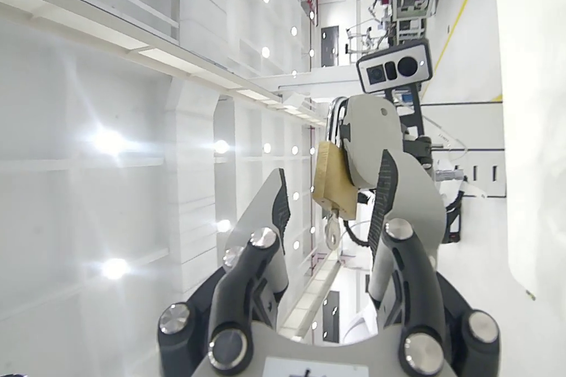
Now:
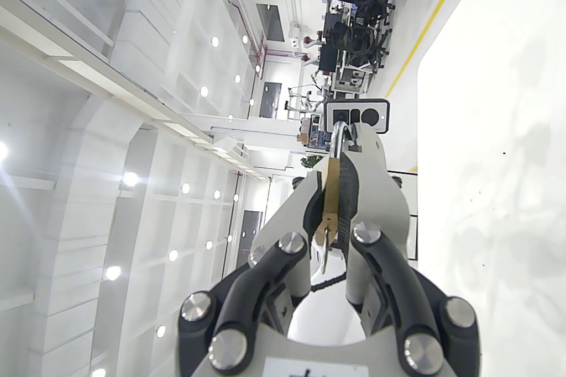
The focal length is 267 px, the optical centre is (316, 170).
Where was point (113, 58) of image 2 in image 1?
[181, 38]
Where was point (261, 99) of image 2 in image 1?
[321, 47]
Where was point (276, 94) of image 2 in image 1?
[335, 38]
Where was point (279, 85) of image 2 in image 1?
[336, 28]
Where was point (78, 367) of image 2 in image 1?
hidden
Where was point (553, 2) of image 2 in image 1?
out of view
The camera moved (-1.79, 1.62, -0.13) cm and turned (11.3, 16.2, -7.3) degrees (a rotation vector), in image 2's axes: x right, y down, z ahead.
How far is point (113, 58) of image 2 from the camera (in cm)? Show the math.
Match in image 1: (181, 38)
Lens distortion: too large to triangulate
Depth by eye ~ 301.8 cm
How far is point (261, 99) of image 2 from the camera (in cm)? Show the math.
Match in image 1: (321, 47)
Lens distortion: small
With the camera's turn undone = (321, 47) rotated by (-11.3, -16.2, 7.3) degrees = (258, 101)
Shift in x = 258 - 261 = -3 px, too small to triangulate
Depth by eye ~ 604.9 cm
